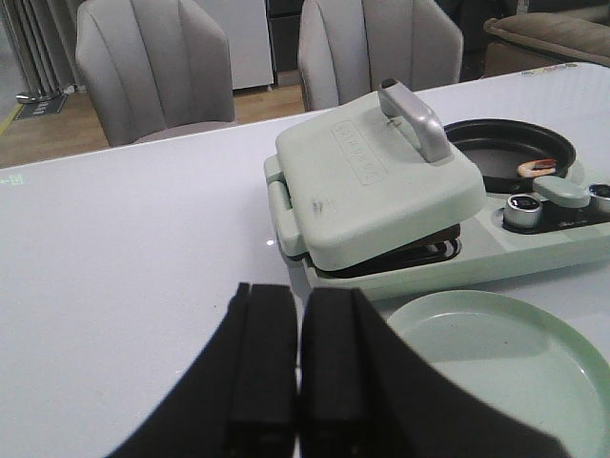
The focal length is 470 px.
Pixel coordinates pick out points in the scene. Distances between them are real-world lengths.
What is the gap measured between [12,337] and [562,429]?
0.50 m

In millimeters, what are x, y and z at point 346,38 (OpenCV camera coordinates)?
(117, -485, 1347)

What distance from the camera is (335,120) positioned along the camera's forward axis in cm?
56.1

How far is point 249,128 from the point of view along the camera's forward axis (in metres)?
0.88

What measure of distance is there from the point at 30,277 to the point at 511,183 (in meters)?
0.55

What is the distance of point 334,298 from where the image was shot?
0.11 meters

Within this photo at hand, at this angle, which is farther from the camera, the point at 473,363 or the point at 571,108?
the point at 571,108

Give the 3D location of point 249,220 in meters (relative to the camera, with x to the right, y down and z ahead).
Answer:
(-0.075, 0.017, 0.615)

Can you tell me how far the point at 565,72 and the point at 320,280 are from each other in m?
0.87

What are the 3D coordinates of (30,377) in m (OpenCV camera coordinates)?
(-0.248, 0.153, 0.426)

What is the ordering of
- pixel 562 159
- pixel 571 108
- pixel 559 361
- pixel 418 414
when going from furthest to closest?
pixel 571 108 > pixel 562 159 > pixel 559 361 > pixel 418 414

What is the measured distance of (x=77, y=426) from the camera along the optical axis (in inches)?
15.00

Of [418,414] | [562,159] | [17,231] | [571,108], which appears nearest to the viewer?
[418,414]

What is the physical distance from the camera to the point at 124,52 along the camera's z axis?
1.53 m

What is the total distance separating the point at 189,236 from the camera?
1.955ft

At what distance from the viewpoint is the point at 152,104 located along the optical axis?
1632 millimetres

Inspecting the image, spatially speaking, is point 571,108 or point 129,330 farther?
point 571,108

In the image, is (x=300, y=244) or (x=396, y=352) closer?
(x=396, y=352)

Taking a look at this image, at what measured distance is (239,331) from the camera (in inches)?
3.56

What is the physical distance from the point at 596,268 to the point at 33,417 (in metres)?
0.55

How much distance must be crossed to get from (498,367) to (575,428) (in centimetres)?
6.7

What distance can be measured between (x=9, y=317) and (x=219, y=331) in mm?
508

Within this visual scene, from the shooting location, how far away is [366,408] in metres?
0.08
